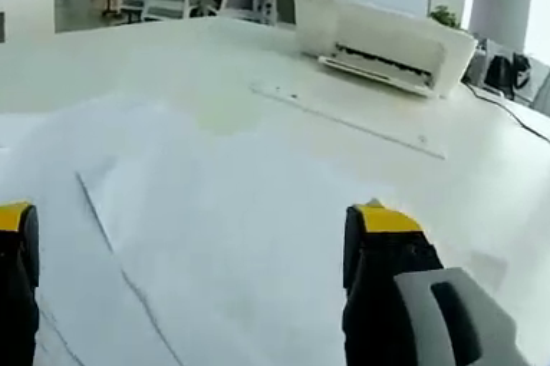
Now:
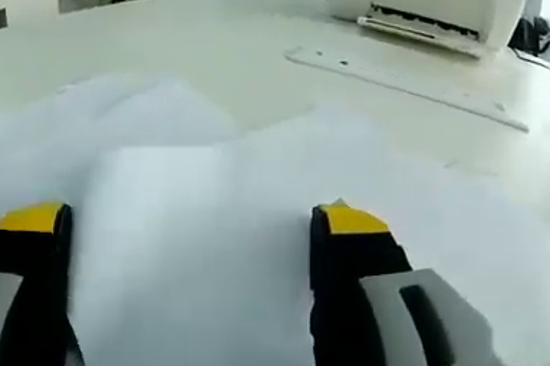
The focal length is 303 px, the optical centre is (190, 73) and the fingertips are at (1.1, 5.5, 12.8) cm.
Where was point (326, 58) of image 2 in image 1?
[282, 91]
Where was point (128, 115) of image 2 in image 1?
[117, 131]
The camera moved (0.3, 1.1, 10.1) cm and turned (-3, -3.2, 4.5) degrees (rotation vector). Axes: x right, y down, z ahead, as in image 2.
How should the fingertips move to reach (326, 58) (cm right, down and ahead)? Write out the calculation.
In image 1: (282, 91)
Lens distortion: too large to triangulate
Depth ≈ 32.3 cm
Right of the camera ≈ 15.6 cm
Down from the camera ≈ -1.7 cm
From the fingertips = (right, down, depth) − fingertips = (15.6, -1.7, 32.3) − (1.1, 5.5, 12.8) = (14.5, -7.2, 19.5) cm
Between the fingers? no
